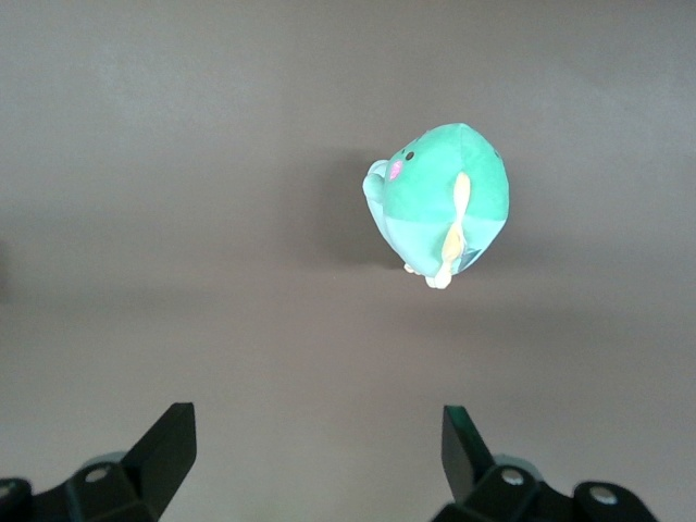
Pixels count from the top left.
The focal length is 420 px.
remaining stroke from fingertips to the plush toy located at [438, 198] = 0.162 m.
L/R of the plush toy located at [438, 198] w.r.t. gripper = Right.
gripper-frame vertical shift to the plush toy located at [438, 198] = Up: 0.090 m.
